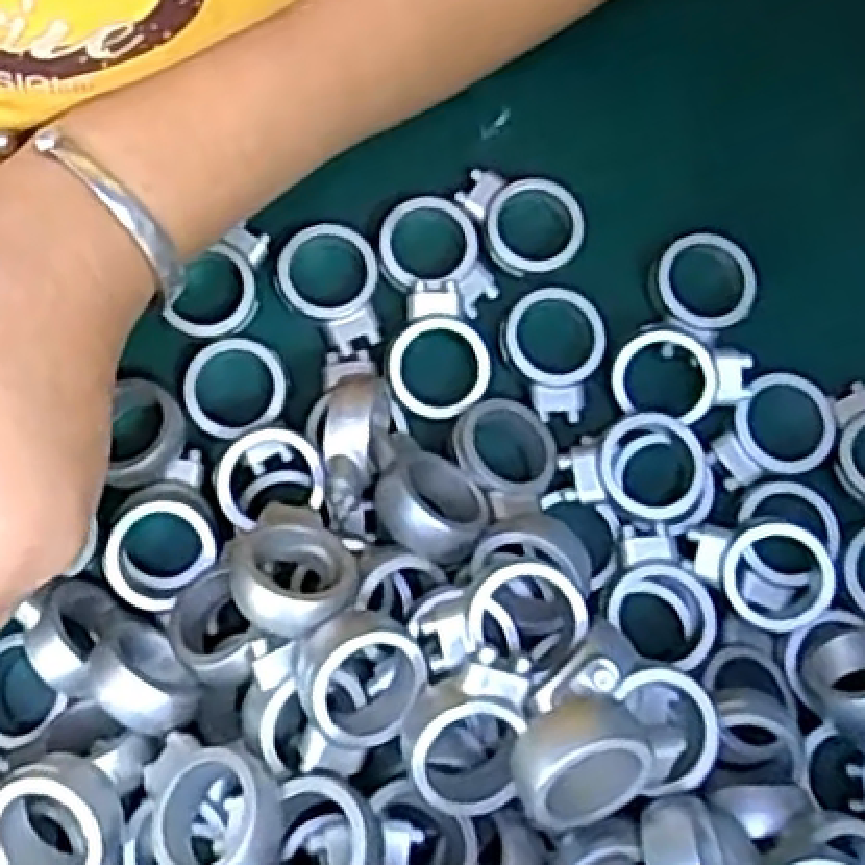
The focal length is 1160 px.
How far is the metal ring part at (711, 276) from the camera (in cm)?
30.3
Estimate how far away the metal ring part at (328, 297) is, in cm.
30.1
